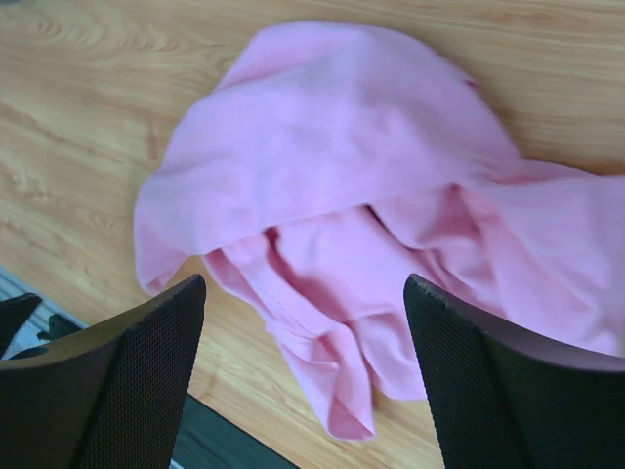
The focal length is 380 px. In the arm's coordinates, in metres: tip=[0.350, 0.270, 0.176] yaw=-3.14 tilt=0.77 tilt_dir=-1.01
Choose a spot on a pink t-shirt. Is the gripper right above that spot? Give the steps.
Pink t-shirt: at (332, 148)
Spot straight below the gripper: (386, 227)
Error right in the image: about -0.030 m
Error up in the image: about 0.050 m
Image right, in the arm's axes = (cos(yaw), sin(yaw)) = (cos(-3.14), sin(-3.14)) = (-1.000, -0.002)
Image up, in the arm's axes = (-sin(yaw), cos(yaw)) = (0.002, -1.000)
Move = error right * image right + error up * image up = -0.030 * (-1.000, -0.002) + 0.050 * (0.002, -1.000) = (0.030, -0.050) m
Target = tip + move = (0.350, 0.270) + (0.030, -0.050) = (0.380, 0.220) m
Distance to move = sqrt(0.030^2 + (-0.050)^2) = 0.058 m
Lined up (within 0.02 m)? 0.058 >= 0.02, so no
